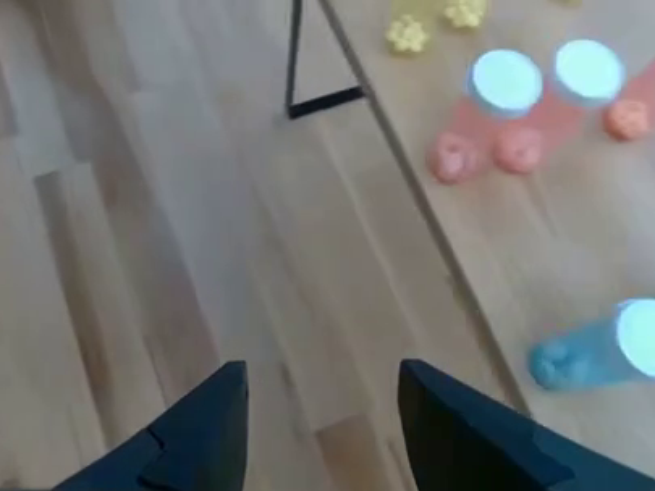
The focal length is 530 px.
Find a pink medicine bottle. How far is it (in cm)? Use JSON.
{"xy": [503, 81], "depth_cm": 19.1}
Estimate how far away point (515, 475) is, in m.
0.063
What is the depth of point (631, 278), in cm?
23.9
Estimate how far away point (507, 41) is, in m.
0.273
